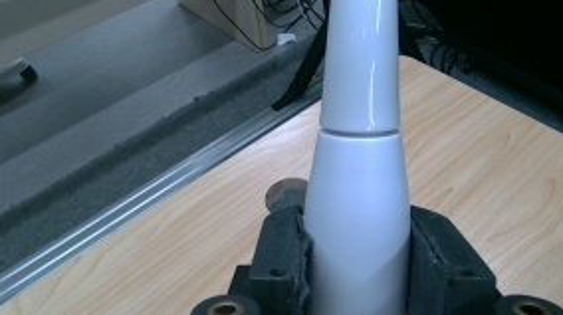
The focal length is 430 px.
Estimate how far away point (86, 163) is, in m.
1.310
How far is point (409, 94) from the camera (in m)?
0.484
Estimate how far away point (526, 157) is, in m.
0.417
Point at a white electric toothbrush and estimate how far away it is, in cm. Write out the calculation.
Location: (357, 193)
Endpoints: (306, 217), (409, 218)
Size in the image = √((409 − 306)² + (218 − 217)²) = 103 px
Real size ≈ 2.2 cm
Depth = focal length × real size ÷ size in the image = 430 × 2.2 ÷ 103 = 9.2 cm
